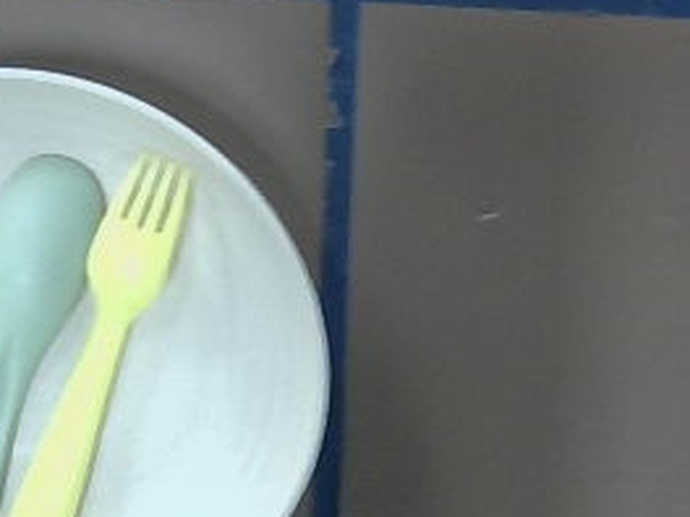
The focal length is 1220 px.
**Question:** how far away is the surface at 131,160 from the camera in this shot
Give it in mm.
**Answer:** Depth: 405 mm.

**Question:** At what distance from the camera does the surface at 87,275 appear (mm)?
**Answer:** Roughly 413 mm from the viewpoint.

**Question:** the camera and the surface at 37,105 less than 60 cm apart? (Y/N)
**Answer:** Y

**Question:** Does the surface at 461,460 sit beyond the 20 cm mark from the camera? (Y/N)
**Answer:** Y

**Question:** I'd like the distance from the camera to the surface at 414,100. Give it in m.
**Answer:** Somewhere near 0.408 m.

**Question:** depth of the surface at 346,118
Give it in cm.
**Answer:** The surface at 346,118 sits about 40.9 cm away.

